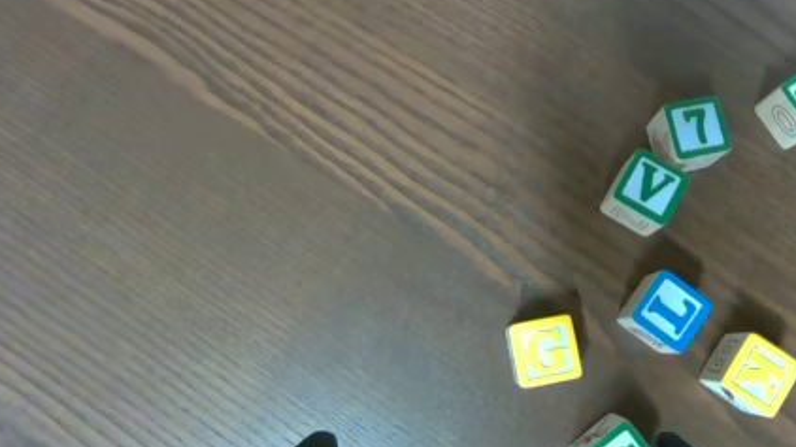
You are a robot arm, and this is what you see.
> Determine the physical width of the yellow-faced cube at (544,351). In millimetres, please.
31
